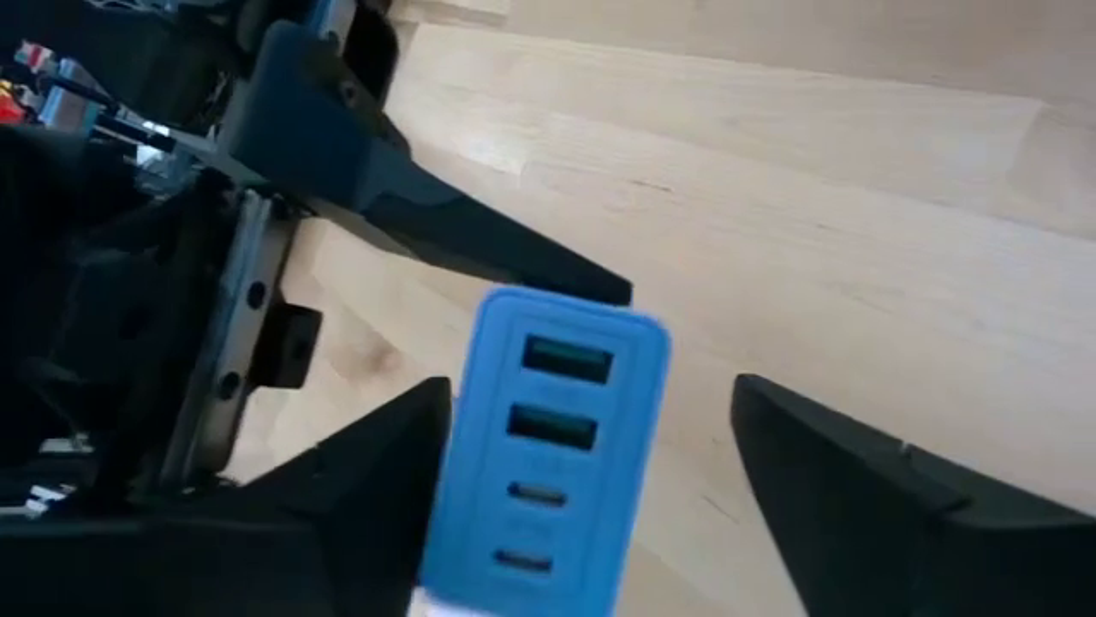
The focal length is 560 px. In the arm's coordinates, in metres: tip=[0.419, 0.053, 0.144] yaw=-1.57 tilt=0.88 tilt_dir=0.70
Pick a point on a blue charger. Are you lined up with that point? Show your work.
Blue charger: pixel (535, 449)
Spot straight below the gripper: (598, 401)
Error right in the image ≈ 0.008 m, after correcting for the viewing angle (in raw pixels, the point is left of the landing spot)
Error up in the image ≈ -0.010 m
Image right, in the arm's axes = (cos(yaw), sin(yaw)) = (cos(-1.57), sin(-1.57)) = (0.001, -1.000)
Image up, in the arm's axes = (-sin(yaw), cos(yaw)) = (1.000, 0.001)
Move = error right × image right + error up × image up = 0.008 × (0.001, -1.000) + (-0.010) × (1.000, 0.001) = (-0.010, -0.008) m
New position = tip + move = (0.419, 0.053) + (-0.010, -0.008) = (0.409, 0.045) m
Length of the move = √((-0.010)² + (-0.008)²) = 0.013 m
Lined up (within 0.02 m)? 0.013 < 0.02, so yes
